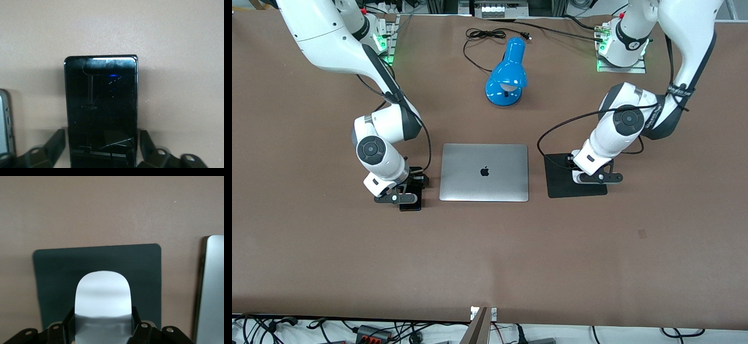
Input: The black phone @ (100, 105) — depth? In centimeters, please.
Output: 13.4 cm
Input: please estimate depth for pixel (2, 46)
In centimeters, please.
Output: 13.9 cm
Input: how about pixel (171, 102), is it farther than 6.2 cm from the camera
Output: yes
